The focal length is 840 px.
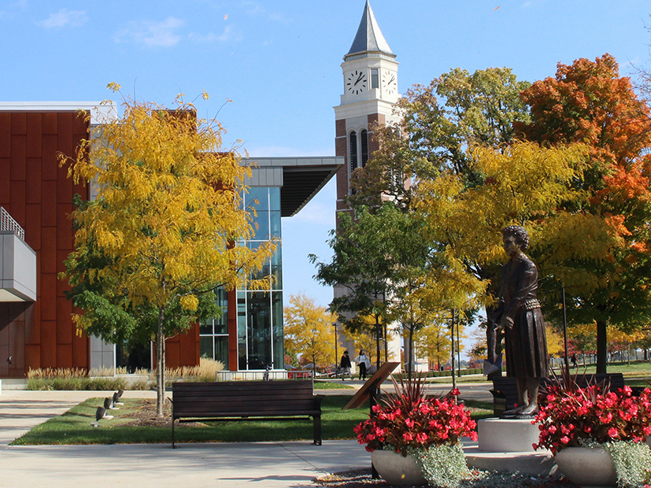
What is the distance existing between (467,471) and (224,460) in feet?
11.4

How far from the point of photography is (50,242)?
35.9 meters

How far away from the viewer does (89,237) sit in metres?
16.7

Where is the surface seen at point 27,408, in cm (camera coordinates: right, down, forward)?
(-770, 425, 2159)

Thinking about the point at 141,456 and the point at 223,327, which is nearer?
the point at 141,456

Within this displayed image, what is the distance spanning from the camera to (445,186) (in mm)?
22847

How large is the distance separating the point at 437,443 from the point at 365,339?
57315mm

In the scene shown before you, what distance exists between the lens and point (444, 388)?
32.6m

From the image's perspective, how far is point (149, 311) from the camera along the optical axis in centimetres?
2061

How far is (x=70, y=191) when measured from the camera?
118ft

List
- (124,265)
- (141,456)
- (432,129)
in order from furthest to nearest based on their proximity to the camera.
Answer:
(432,129) → (124,265) → (141,456)

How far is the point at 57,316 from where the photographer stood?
35.6 m

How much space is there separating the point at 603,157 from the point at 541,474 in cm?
1869

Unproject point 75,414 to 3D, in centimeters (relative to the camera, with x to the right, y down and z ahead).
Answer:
(-545, 372, 1824)

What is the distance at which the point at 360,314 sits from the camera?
33.6 metres

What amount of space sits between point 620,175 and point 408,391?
18.4 m

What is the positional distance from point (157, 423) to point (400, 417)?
28.7 ft

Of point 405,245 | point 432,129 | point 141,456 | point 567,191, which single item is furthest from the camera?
point 432,129

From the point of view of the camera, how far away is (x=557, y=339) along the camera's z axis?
72.1 meters

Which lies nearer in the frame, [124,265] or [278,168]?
[124,265]

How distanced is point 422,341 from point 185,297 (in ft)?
146

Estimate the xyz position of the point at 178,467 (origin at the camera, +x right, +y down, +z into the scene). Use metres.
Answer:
(-1.72, 2.61, 9.80)
